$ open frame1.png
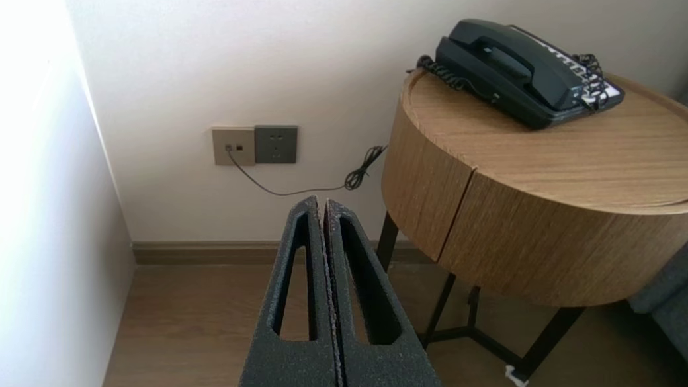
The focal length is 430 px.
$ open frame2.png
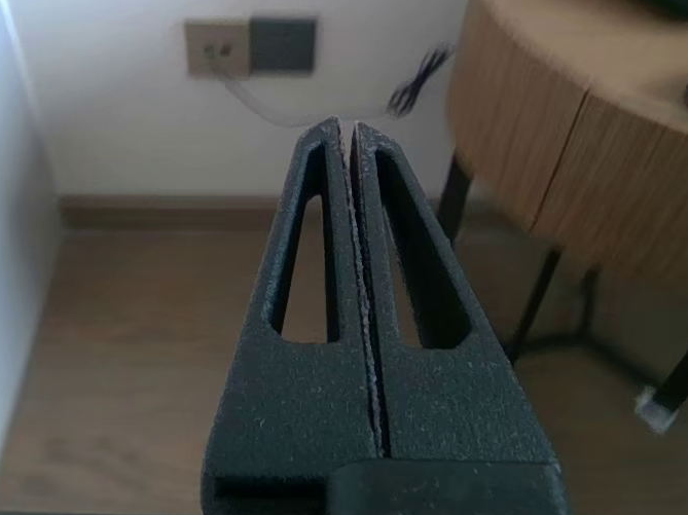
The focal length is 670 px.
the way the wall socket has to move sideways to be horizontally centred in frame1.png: right.
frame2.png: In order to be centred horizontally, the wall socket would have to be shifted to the right.
